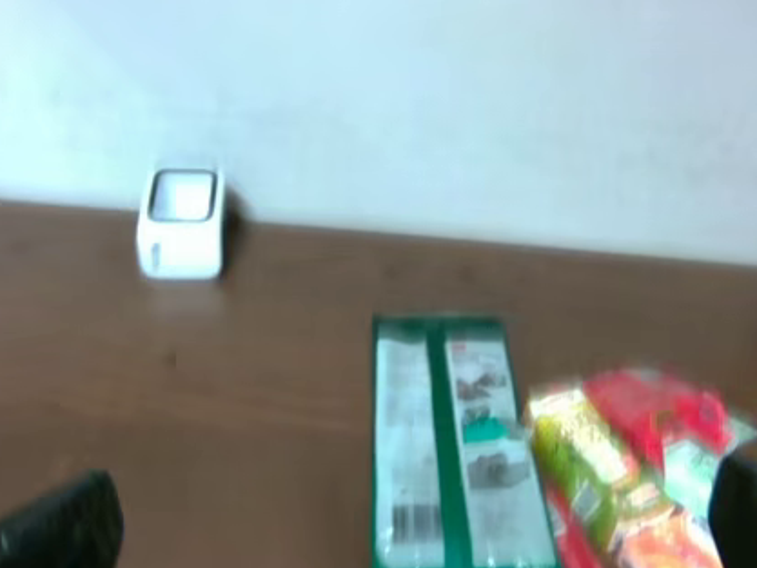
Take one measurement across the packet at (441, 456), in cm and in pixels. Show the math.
Actual size ≈ 13.0 cm
Endpoints: (373, 456), (530, 456)
Apparent size = 530 − 373 = 157 px
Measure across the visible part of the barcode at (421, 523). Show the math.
Actual size ≈ 3.5 cm
Endpoints: (393, 523), (440, 523)
Apparent size = 440 − 393 = 47 px
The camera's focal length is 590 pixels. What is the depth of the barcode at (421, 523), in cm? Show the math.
Distance = focal length × actual size ÷ apparent size = 590 × 3.5 ÷ 47 = 43.9 cm
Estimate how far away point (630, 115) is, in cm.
69.6
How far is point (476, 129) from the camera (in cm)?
70.9
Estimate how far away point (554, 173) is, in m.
0.741
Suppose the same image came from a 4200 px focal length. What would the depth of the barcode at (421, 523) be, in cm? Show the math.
Distance = focal length × actual size ÷ apparent size = 4200 × 3.5 ÷ 47 = 312.8 cm
